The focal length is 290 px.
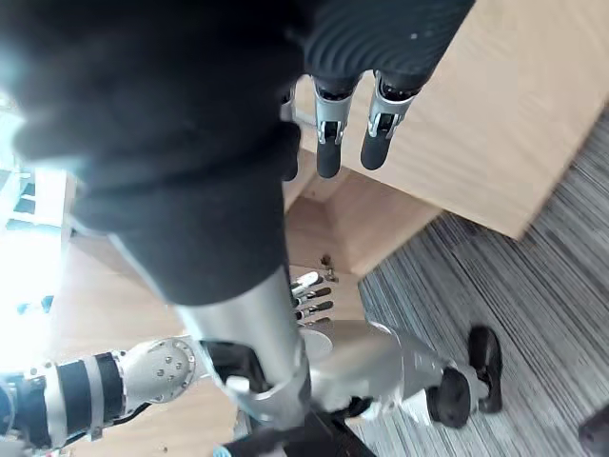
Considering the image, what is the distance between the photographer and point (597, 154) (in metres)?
0.56

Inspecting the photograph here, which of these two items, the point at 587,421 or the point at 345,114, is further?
the point at 587,421

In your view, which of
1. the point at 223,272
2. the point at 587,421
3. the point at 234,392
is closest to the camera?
the point at 223,272

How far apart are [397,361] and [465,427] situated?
455mm

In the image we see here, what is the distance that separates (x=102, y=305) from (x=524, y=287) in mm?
891

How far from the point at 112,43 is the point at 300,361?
0.17 meters

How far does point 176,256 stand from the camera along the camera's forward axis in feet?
0.32

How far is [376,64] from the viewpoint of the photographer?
6.0cm

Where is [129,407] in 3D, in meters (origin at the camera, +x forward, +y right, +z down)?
(0.277, -0.160, 0.162)

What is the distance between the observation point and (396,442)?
796 millimetres

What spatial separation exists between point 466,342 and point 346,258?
1.432 ft

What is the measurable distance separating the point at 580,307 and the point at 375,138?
669mm

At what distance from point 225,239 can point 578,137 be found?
0.80 m

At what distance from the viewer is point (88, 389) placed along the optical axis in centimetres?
25.8

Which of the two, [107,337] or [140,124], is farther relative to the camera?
[107,337]

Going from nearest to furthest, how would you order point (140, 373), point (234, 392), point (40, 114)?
1. point (40, 114)
2. point (234, 392)
3. point (140, 373)

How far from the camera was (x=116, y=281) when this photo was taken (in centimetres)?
62.1

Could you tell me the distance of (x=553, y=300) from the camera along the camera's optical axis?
22.76 inches

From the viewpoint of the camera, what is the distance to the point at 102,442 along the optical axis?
1.603ft

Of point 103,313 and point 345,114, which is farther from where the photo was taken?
point 103,313

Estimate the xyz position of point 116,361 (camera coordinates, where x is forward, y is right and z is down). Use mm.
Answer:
(277, -172, 117)

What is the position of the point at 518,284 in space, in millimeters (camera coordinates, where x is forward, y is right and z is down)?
(633, 490, 98)

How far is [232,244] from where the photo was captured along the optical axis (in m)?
0.10
